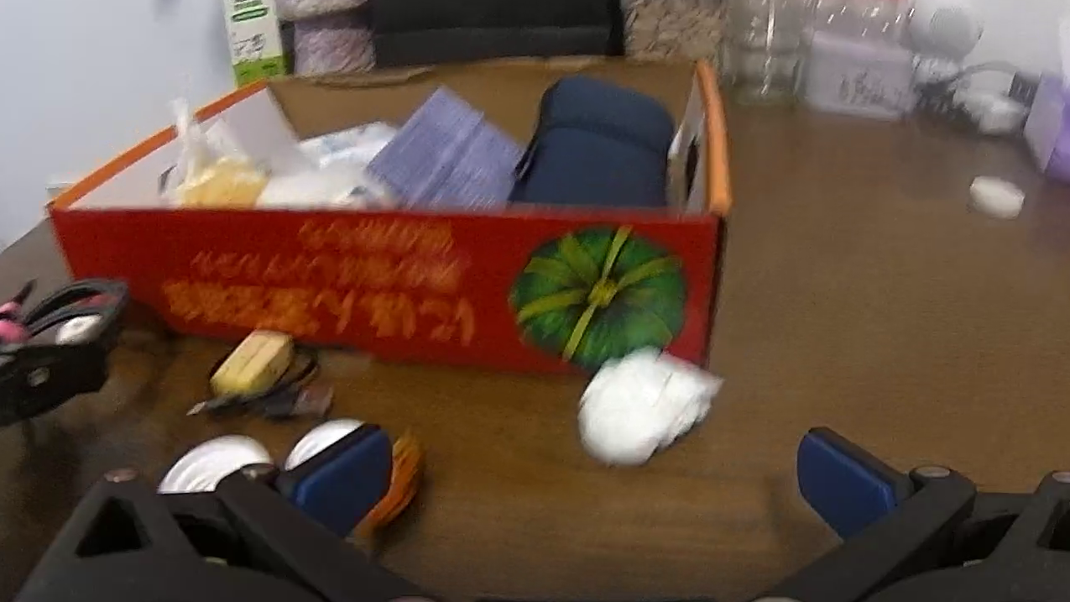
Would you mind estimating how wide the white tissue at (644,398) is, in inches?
Just about 1.4 in.
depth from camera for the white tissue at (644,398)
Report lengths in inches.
Close to 7.7 in.
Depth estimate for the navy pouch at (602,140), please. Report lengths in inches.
It's 11.3 in away.
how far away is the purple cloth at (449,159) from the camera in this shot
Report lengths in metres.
Depth: 0.261 m.
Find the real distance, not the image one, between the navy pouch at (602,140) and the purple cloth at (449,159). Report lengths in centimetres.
Somewhere around 7.2 cm.
